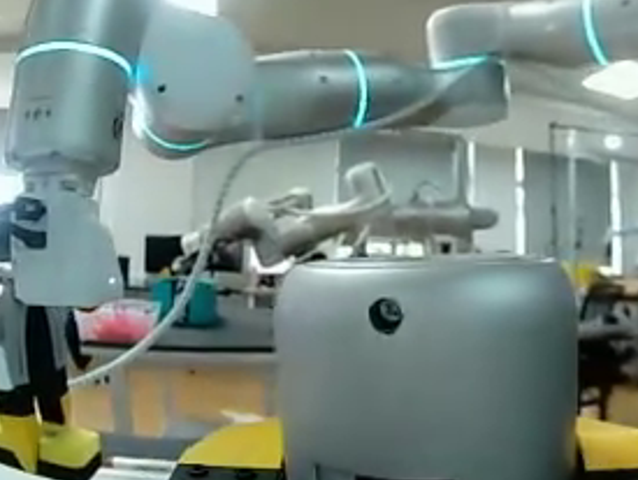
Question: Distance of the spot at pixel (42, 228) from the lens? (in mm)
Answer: 299 mm

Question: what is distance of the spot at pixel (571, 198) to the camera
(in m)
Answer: 4.351 m

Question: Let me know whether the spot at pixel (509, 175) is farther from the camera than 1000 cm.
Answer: no

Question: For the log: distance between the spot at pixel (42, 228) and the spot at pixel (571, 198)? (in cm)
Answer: 485.7 cm

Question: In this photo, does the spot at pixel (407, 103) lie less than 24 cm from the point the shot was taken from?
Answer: no

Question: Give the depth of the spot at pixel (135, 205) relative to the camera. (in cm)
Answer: 466.5 cm

